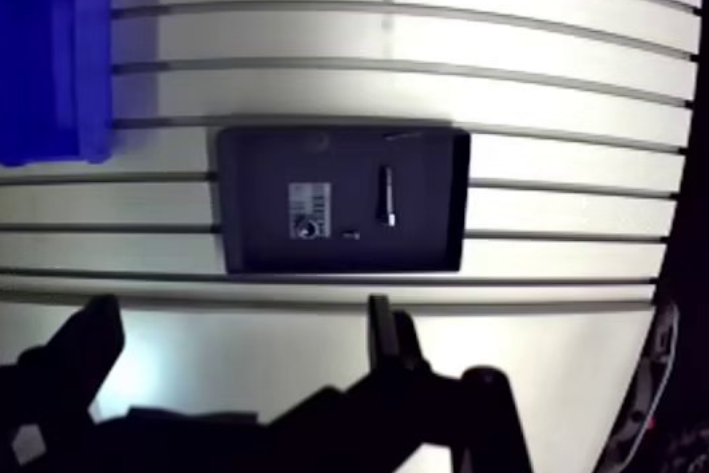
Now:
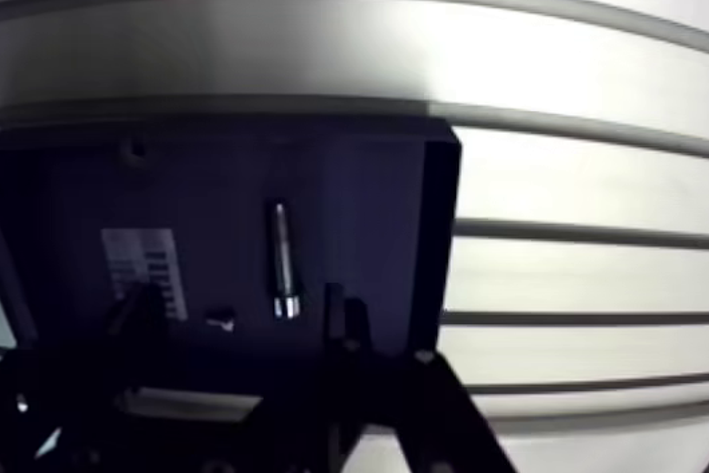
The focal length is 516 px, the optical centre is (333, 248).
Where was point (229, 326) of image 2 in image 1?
[357, 235]
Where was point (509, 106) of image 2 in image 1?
[493, 121]
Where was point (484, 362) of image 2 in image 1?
[490, 262]
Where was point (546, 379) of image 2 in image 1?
[525, 276]
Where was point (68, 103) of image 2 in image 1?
[275, 115]
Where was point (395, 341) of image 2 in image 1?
[439, 246]
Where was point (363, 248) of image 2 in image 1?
[427, 191]
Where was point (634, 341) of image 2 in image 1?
[574, 251]
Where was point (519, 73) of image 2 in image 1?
[497, 105]
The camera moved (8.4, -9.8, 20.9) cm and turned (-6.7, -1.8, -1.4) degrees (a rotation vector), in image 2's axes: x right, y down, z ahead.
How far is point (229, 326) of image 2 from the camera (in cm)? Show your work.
Same point in image 1: (357, 235)
Lens distortion: small
Corrected for the turn = (357, 235) rotated by (6.7, 1.8, 1.4) degrees = (375, 175)
Disparity in y = 175 − 326 = -151 px
Pixels from centre = 175 − 248 = -73 px
Depth = (focal length × move down − pixels from centre × move ahead) ÷ disparity = (516 × (-9.8) − (-73) × 20.9) ÷ (-151) = (-5056.8 − (-1525.7)) ÷ (-151) = -3531.1 ÷ (-151) = 23.4 cm
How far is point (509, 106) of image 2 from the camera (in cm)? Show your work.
Same point in image 1: (493, 121)
Lens distortion: too large to triangulate
Estimated depth ≈ 19.3 cm
